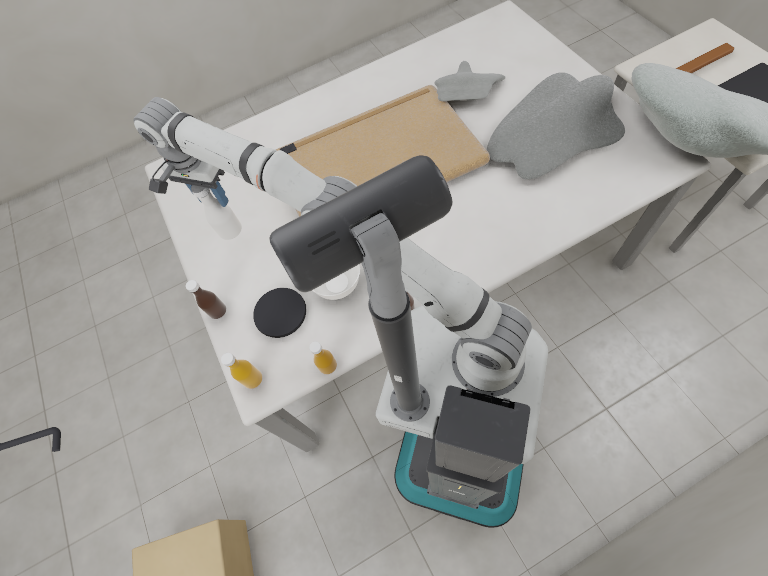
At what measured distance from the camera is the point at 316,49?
10.123 feet

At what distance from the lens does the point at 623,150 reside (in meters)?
1.673

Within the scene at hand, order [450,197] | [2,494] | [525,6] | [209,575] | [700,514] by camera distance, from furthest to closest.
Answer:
[525,6] > [2,494] > [209,575] > [700,514] > [450,197]

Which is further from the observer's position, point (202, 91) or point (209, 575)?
point (202, 91)

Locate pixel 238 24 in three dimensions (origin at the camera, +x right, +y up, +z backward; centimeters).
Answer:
(-85.6, 154.9, -271.9)

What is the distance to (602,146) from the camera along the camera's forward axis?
5.509ft

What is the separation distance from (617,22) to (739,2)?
69.9 cm

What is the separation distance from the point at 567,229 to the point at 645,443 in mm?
1003

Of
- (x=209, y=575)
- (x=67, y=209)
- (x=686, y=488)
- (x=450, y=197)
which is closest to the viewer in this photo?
(x=450, y=197)

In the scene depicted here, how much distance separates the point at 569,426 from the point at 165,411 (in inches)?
71.16

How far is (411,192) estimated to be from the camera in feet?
1.473

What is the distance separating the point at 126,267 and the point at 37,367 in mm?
645

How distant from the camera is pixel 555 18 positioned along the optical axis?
313.2 centimetres

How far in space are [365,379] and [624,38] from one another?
8.982ft

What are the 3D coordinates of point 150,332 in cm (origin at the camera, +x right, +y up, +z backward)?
(-118.5, -22.6, -234.8)

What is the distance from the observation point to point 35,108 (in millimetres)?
2540

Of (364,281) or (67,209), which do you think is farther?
(67,209)

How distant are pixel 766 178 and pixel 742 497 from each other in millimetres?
1845

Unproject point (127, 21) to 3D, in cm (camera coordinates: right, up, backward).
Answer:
(-135.1, 140.3, -243.5)

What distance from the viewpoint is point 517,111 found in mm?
1755

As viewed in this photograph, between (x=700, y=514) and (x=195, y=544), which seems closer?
(x=700, y=514)

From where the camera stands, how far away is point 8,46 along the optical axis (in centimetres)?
227.2

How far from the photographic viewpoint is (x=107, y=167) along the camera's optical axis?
291.5cm
